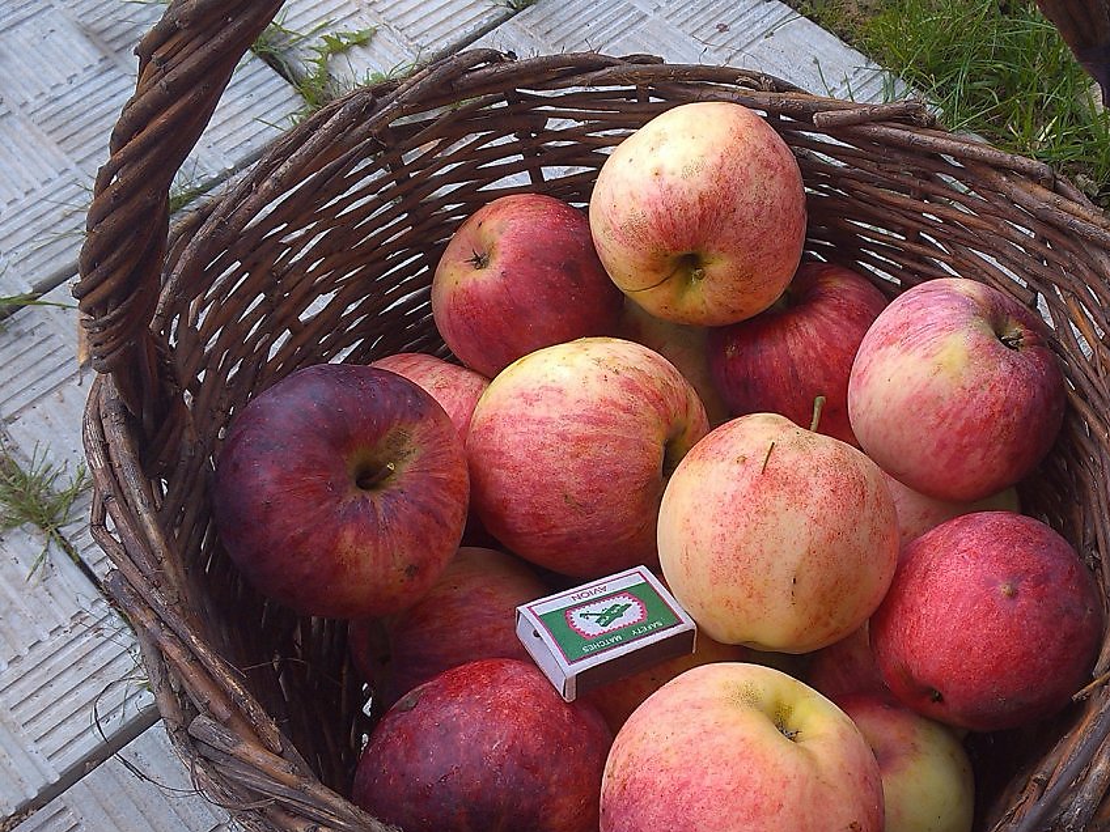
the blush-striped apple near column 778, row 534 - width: 7.2 cm.
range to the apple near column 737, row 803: 49.9 cm.
